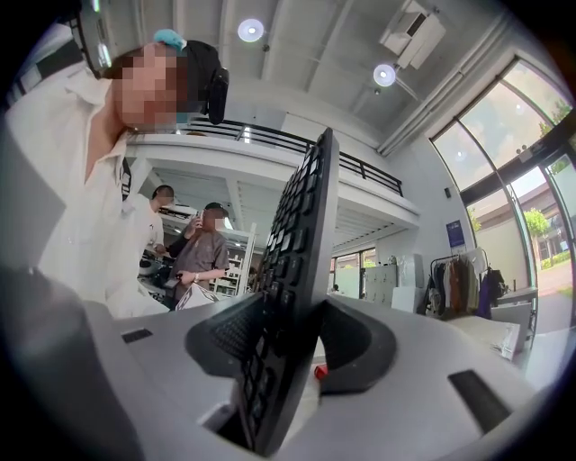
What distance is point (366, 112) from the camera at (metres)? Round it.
3.1
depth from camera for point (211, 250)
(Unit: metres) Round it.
1.1
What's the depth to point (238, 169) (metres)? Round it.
1.8
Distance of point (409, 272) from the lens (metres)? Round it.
2.1
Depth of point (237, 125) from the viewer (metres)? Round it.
2.4
